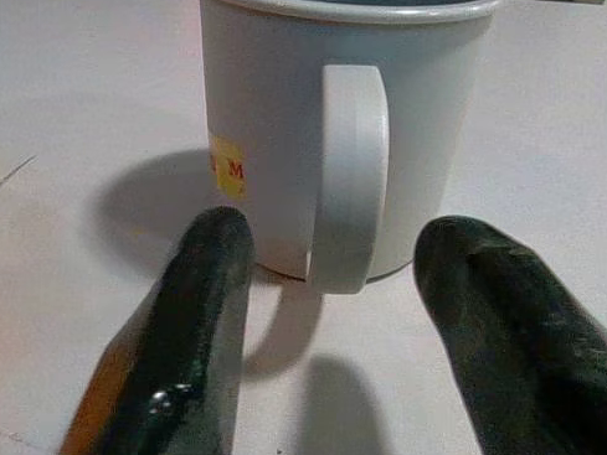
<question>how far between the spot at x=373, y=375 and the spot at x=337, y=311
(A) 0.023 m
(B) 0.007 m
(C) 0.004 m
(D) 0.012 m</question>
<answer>(A)</answer>
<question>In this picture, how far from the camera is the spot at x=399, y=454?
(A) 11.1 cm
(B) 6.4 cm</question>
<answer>(A)</answer>
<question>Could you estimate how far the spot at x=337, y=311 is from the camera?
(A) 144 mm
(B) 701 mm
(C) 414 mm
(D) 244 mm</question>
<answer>(A)</answer>
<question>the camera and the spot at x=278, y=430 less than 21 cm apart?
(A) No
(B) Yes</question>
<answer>(B)</answer>
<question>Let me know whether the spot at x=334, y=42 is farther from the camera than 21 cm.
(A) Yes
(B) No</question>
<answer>(B)</answer>
